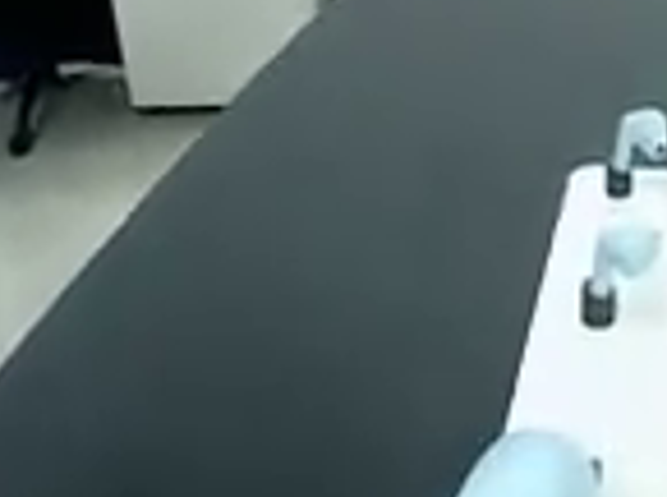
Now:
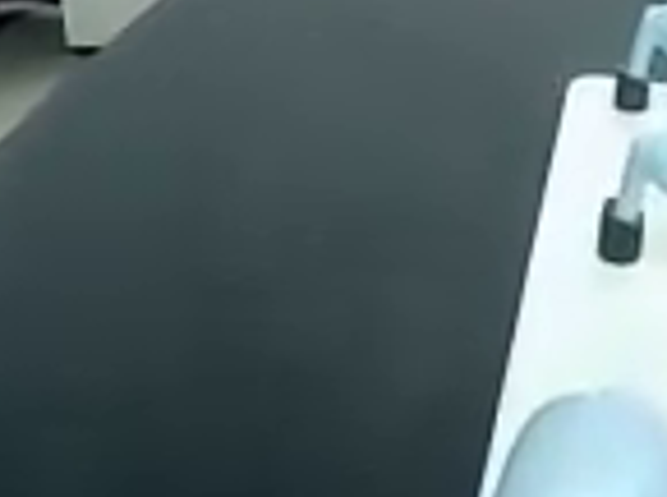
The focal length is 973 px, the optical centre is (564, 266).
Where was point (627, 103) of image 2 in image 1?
[614, 189]
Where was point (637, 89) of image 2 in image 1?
[621, 178]
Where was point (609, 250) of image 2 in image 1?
[589, 317]
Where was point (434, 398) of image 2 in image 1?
[456, 435]
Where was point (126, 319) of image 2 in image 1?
[225, 384]
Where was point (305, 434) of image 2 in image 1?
[363, 465]
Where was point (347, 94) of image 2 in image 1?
[390, 190]
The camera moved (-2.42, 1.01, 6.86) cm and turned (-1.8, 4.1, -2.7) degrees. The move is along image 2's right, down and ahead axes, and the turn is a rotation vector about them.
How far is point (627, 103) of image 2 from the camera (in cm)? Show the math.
Match in image 1: (614, 189)
Lens distortion: small
Without the rotation = (614, 189) rotated by (1.8, -4.1, 2.7) degrees = (549, 159)
Shift in x = 549 - 627 = -78 px
Pixels from centre = 549 - 564 = -15 px
Depth = (focal length · move right - pixels from centre · move ahead) / shift = (973 · (-2.42) - (-15) · 6.86) / (-78) = (-2354.66 - (-102.9)) / (-78) = -2251.76 / (-78) = 28.9 cm
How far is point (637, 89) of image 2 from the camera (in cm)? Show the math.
Match in image 1: (621, 178)
Lens distortion: small
Without the rotation = (621, 178) rotated by (1.8, -4.1, 2.7) degrees = (556, 148)
Shift in x = 556 - 637 = -81 px
Pixels from centre = 556 - 564 = -8 px
Depth = (focal length · move right - pixels from centre · move ahead) / shift = (973 · (-2.42) - (-8) · 6.86) / (-81) = (-2354.66 - (-54.88)) / (-81) = -2299.78 / (-81) = 28.4 cm
